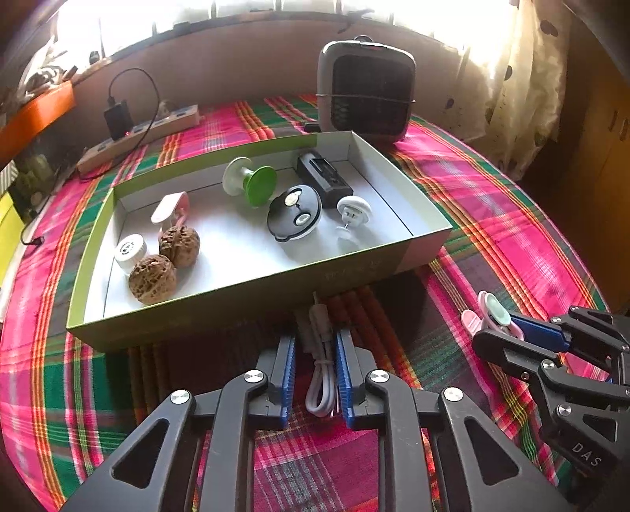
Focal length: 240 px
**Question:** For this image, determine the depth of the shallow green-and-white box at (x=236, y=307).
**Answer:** 4.5 inches

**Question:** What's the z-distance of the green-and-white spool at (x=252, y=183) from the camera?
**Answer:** 6.5 inches

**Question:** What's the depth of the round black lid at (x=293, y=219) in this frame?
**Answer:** 6.1 inches

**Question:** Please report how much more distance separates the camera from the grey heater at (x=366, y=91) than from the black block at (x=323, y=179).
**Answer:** 1.4 inches

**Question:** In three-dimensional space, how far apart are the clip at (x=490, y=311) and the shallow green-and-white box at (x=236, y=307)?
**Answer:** 5.3 inches

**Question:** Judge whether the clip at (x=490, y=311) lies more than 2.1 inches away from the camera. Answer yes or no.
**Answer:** yes

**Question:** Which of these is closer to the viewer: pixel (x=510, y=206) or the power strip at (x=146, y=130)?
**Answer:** pixel (x=510, y=206)

